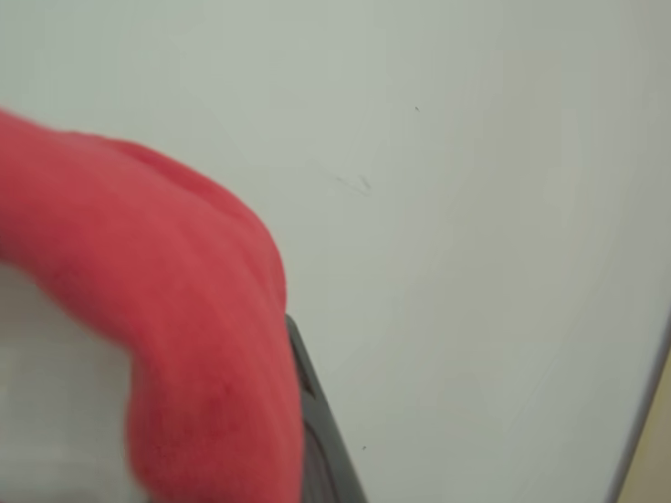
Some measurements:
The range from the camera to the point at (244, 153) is 35.2cm.
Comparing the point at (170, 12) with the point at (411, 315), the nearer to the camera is the point at (170, 12).
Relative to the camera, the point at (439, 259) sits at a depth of 53.6cm.
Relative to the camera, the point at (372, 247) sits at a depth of 48.6cm.
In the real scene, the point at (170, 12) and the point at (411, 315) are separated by 37.8cm, point to point.
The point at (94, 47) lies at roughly 28.6cm from the camera.
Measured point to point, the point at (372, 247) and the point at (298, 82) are 17.9cm apart.
